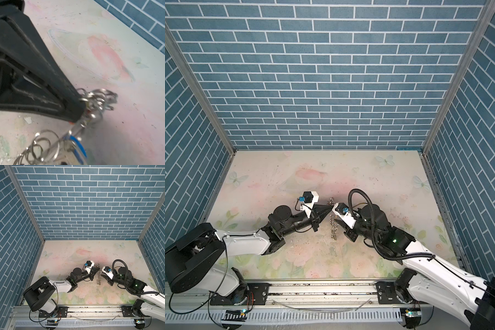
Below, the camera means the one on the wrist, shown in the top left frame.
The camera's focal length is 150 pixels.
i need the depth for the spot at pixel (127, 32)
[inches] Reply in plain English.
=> Estimated at 23.1 inches.
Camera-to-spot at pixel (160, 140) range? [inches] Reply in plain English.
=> Depth: 14.6 inches.
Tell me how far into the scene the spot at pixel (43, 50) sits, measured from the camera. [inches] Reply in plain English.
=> I'd say 3.6 inches.
